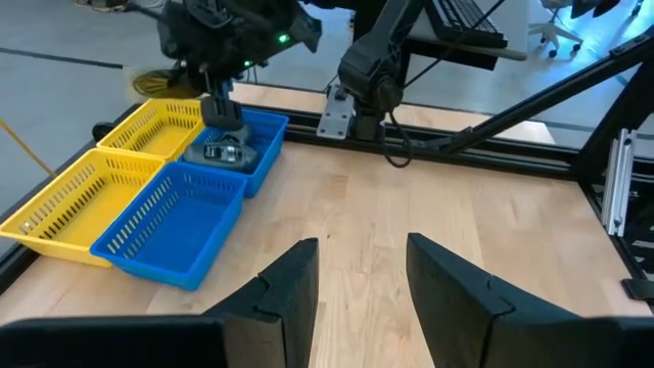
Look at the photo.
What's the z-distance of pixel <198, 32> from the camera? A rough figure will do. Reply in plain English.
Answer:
About 34cm from the camera.
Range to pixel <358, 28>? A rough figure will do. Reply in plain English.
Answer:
Maybe 60cm.
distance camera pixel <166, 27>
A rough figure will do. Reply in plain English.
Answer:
Close to 33cm.
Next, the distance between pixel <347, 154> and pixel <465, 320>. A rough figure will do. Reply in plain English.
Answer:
About 50cm.
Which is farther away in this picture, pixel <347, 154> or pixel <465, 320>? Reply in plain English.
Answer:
The more distant is pixel <347, 154>.
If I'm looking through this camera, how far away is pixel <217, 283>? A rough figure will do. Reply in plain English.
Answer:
Pixel <217, 283> sits about 38cm away.
